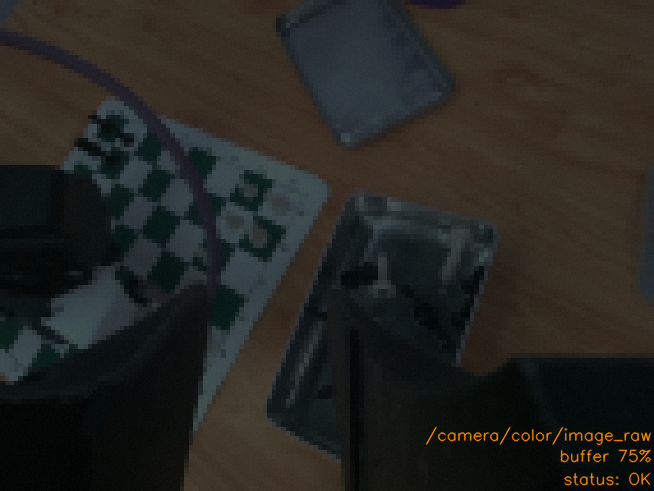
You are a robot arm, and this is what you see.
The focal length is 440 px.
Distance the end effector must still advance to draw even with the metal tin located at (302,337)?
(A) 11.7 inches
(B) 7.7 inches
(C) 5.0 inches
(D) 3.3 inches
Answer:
D
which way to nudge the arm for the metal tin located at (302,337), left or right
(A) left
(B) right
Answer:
B
